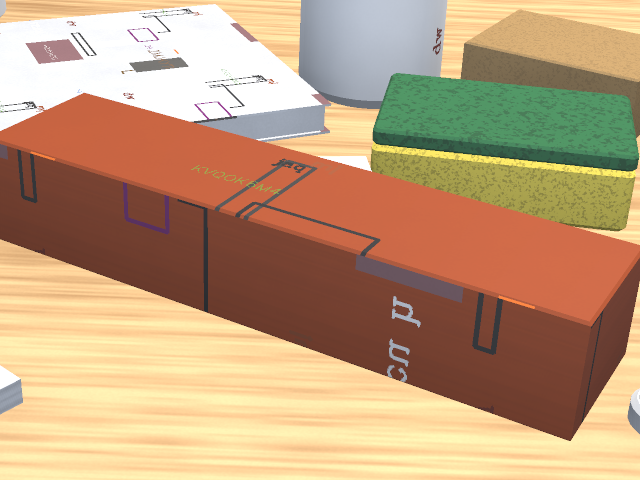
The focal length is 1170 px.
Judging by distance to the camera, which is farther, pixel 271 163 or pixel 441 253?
pixel 271 163

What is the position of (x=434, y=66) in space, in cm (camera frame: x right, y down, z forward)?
(4.9, -7.4, 50.3)

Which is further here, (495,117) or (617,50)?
(617,50)

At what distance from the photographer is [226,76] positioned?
0.49 meters

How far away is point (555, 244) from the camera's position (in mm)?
323

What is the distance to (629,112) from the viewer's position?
1.414 feet

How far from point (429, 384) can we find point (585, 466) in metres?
0.05

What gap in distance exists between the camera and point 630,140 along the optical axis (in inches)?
16.06

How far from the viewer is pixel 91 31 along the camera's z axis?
53.7 cm

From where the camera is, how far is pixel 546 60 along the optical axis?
1.567ft

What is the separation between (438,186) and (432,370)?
0.11 meters

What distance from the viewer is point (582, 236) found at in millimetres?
328

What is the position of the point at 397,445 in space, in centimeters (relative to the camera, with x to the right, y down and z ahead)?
(2.0, 5.3, 30.1)

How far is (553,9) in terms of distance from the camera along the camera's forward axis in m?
0.64

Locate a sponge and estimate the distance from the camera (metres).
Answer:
(512, 146), 0.401 metres

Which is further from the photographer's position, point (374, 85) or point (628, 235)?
point (374, 85)

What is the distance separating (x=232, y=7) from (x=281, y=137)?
0.17 meters

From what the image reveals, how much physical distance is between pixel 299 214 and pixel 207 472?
8.1 cm
